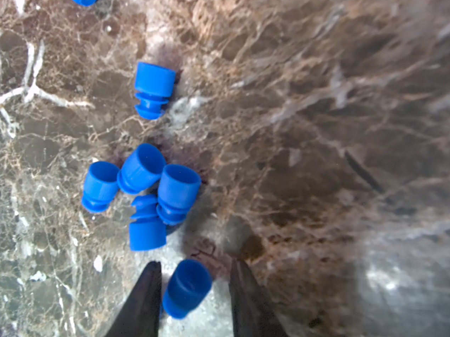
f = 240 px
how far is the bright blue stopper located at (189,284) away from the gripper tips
Around 0.2 in, I'd say.
